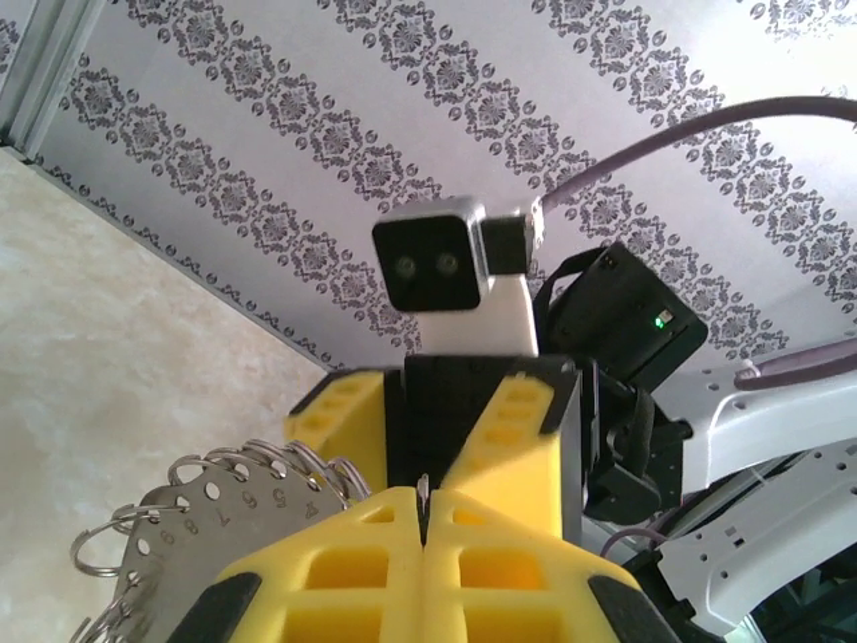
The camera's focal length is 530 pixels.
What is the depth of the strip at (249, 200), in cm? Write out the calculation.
Actual size ≈ 6.4 cm
Endpoints: (230, 227), (261, 186)
Size in pixels = √((261 - 230)² + (227 - 186)²) = 51 px
Depth = focal length × actual size / size in pixels = 530 × 6.4 / 51 = 66.5 cm
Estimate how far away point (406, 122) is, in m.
0.59
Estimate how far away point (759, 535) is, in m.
0.40
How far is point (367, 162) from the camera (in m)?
0.61
